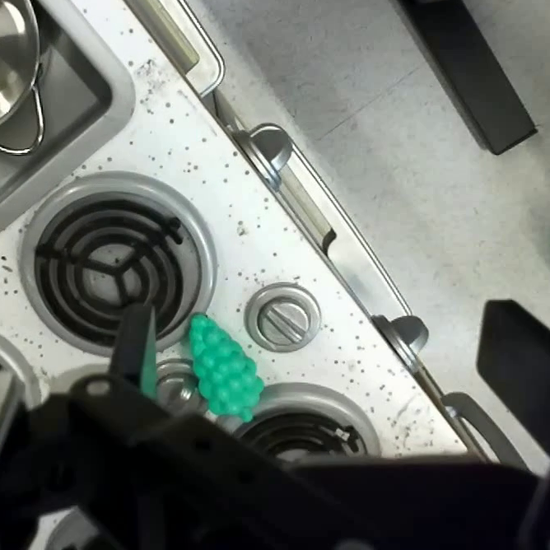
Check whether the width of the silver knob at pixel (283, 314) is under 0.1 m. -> Yes
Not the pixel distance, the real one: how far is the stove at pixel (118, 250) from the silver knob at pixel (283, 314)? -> 0.120 m
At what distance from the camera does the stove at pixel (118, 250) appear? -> 0.403 m
